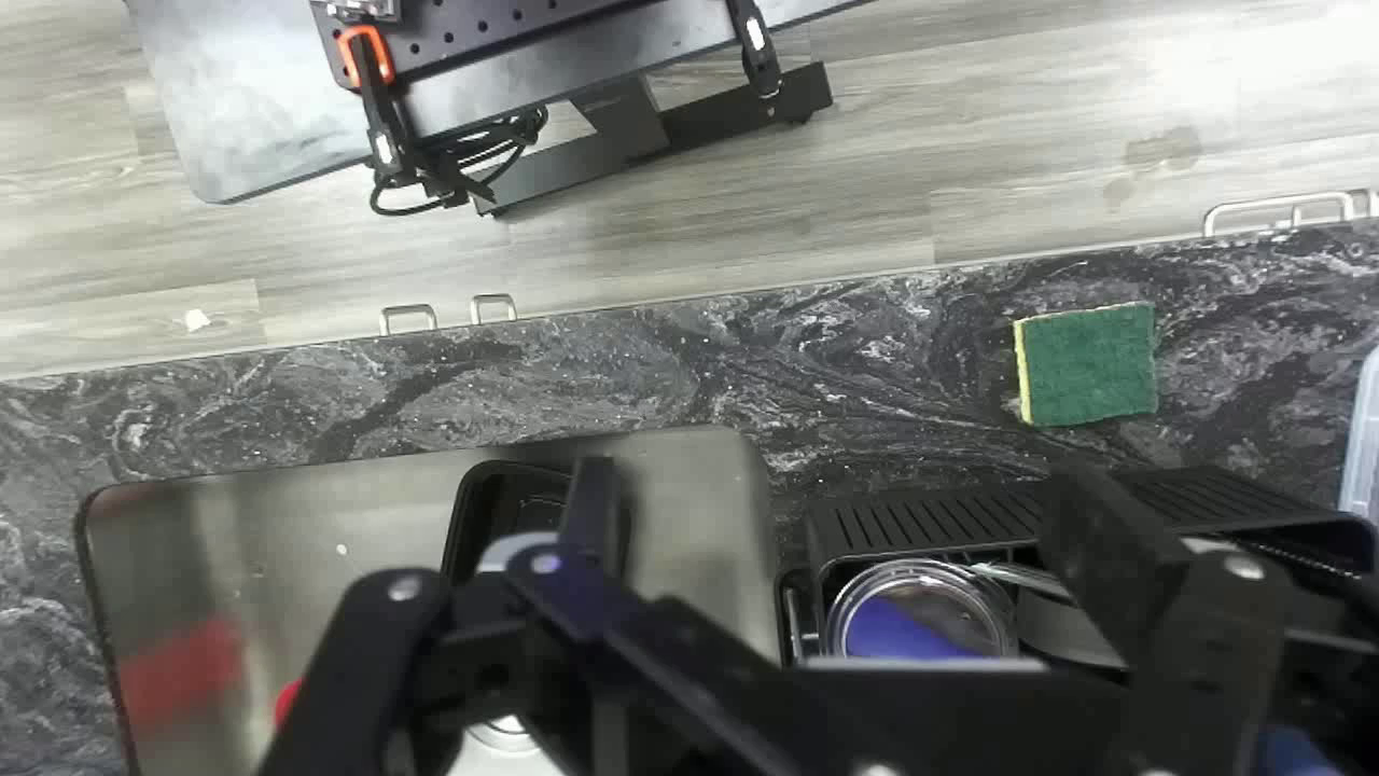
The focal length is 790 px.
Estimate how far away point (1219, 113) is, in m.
1.29
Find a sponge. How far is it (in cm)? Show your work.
Pixel: (1084, 348)
Edges: (1018, 371), (1152, 360)
Apparent size = √((1152 − 1018)² + (371 − 360)²) = 134 px
True size ≈ 8.1 cm
Depth = focal length × true size / apparent size = 790 × 8.1 / 134 = 47.8 cm
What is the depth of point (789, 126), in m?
1.38
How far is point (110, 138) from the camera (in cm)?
150.1
